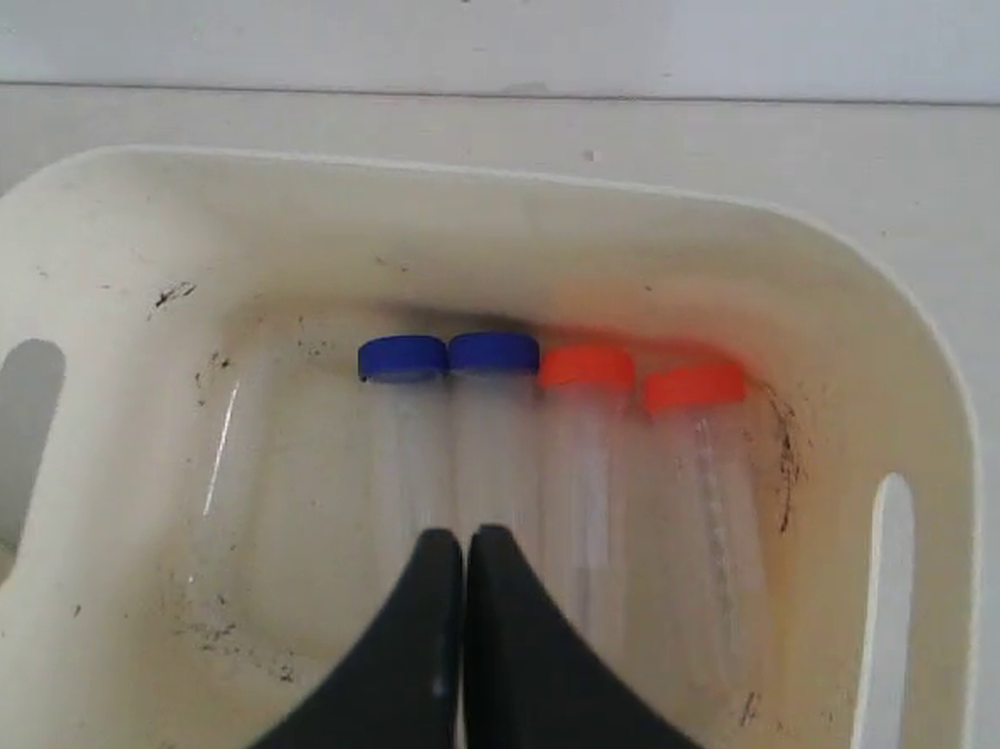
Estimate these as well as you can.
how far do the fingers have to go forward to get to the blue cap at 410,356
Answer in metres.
About 0.192 m
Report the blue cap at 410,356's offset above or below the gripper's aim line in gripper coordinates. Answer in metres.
Down by 0.031 m
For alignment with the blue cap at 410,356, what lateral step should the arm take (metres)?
Left by 0.021 m
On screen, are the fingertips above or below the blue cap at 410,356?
Below
